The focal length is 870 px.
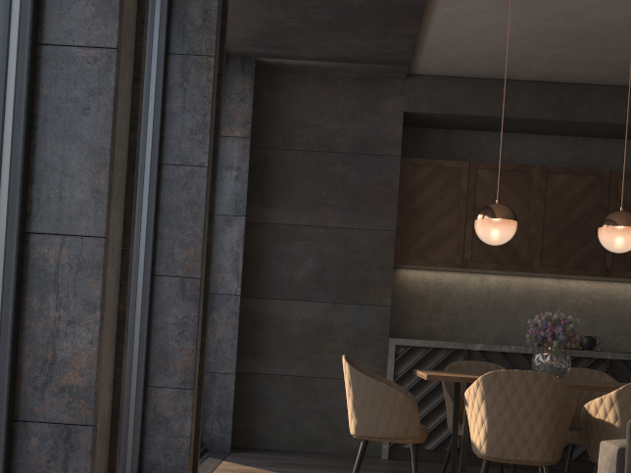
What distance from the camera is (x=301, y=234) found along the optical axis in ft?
22.8

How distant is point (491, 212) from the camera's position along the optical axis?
4874 millimetres

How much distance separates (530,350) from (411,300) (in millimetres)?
1139

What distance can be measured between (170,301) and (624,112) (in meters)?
4.18

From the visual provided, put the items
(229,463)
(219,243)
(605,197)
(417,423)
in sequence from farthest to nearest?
(605,197), (219,243), (229,463), (417,423)

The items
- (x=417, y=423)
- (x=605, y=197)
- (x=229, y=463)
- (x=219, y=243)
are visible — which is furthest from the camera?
(x=605, y=197)

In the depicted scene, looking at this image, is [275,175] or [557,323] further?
[275,175]

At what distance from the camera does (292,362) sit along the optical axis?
6822mm

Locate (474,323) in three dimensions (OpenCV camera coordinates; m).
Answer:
(1.35, 0.74, 7.30)

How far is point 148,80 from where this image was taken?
4572 millimetres

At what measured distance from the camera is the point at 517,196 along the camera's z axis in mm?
7073

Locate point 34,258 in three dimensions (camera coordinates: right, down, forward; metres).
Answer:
(-0.89, 0.07, 2.77)

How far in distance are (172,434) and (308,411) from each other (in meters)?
2.34

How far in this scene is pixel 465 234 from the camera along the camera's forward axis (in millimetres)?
7044

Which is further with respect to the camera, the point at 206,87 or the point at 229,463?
the point at 229,463

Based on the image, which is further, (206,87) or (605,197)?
(605,197)

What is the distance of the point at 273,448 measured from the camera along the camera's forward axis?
6.75m

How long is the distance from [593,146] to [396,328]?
2262 mm

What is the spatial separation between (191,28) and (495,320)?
3.78 metres

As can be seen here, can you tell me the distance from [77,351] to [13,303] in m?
0.25

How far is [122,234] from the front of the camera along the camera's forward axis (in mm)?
3105

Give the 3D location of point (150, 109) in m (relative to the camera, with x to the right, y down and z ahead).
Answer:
(-0.86, -0.66, 4.64)

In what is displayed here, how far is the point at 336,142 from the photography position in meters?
7.02
